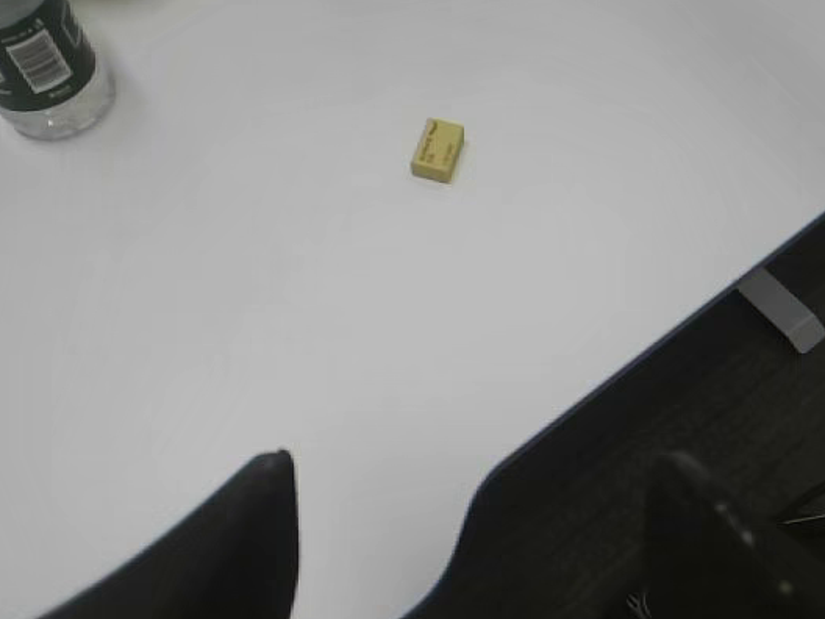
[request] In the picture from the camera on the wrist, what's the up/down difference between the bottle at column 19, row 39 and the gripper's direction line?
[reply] Shift 5.9 centimetres up to line up.
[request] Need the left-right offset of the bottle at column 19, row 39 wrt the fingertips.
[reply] Roughly 19.7 centimetres to the left for the bottle at column 19, row 39.
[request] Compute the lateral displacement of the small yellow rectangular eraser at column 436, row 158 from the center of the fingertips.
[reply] About 1.2 centimetres to the left, I think.
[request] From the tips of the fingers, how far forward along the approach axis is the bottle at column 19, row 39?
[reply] The bottle at column 19, row 39 is 26.4 centimetres ahead.
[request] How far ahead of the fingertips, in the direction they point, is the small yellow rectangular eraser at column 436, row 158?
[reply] Something like 29.9 centimetres.
